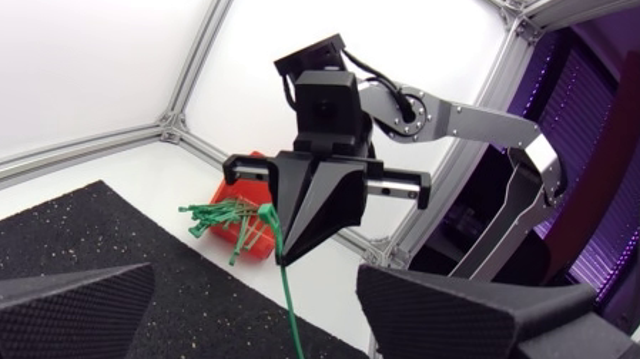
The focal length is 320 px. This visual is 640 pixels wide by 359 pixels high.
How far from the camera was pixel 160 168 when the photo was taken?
0.688 metres

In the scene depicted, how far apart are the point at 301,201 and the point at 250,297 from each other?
0.339 metres

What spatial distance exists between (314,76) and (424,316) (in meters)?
0.197

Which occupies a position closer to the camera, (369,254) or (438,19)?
(438,19)

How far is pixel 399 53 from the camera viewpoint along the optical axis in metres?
0.735

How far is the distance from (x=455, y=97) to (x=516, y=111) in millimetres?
2105

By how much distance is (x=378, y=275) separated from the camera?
94 millimetres

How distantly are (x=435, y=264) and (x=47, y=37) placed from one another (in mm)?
1606

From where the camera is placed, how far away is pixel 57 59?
0.389m

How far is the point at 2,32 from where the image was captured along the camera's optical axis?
0.251 meters

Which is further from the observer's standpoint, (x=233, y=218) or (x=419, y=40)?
(x=419, y=40)

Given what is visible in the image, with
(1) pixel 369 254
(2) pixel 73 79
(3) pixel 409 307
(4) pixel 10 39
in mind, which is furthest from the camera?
(1) pixel 369 254

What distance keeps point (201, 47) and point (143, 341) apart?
731mm

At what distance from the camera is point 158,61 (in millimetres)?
683

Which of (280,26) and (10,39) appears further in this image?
(280,26)

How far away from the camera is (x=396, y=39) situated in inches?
28.64

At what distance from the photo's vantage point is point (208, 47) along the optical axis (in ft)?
2.589

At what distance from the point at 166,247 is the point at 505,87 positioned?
811 millimetres

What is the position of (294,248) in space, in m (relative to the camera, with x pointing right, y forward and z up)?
(-0.014, 0.178, -0.039)

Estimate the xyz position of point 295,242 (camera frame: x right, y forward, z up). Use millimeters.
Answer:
(-13, 179, -36)

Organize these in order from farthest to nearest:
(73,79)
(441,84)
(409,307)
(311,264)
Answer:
(441,84) > (311,264) > (73,79) > (409,307)

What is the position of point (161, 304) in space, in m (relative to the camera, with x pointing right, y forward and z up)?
(-0.204, 0.369, -0.168)

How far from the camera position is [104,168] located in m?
0.561
